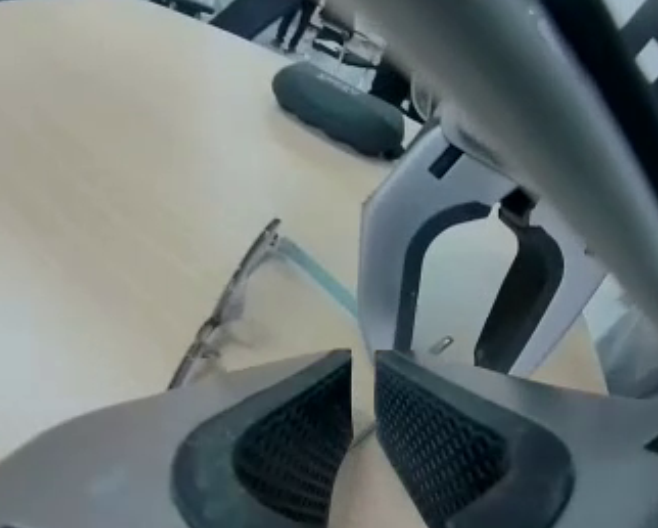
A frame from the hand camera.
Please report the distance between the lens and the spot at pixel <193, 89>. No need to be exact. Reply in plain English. The spot at pixel <193, 89> lies at roughly 29 centimeters from the camera.
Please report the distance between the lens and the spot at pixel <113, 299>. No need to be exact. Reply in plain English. The spot at pixel <113, 299> lies at roughly 13 centimeters from the camera.
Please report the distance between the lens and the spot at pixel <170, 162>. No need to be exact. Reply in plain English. The spot at pixel <170, 162> lies at roughly 21 centimeters from the camera.
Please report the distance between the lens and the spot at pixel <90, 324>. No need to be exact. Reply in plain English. The spot at pixel <90, 324> lies at roughly 12 centimeters from the camera.
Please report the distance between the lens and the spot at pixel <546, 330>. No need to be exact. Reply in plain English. The spot at pixel <546, 330> lies at roughly 12 centimeters from the camera.
